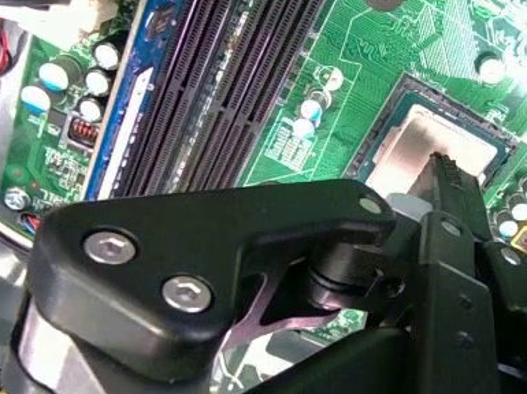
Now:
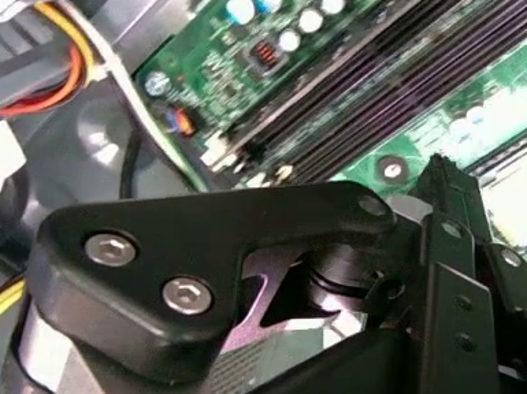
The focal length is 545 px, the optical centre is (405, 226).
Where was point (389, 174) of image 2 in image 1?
hidden
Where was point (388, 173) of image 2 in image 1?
hidden
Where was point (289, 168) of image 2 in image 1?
hidden
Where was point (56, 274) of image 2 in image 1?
on the gripper
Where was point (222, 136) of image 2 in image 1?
hidden
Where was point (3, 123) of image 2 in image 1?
out of view
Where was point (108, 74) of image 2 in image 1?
out of view
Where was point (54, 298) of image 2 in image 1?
on the gripper
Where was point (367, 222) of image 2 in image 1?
on the gripper
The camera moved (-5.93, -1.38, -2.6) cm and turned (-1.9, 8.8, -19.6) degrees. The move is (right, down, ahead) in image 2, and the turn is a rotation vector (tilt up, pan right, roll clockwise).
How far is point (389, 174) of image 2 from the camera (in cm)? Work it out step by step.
In image 1: hidden, so can't triangulate
Estimated depth ≈ 19.9 cm
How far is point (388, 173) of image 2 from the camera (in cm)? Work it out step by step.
In image 1: hidden, so can't triangulate
Estimated depth ≈ 19.9 cm
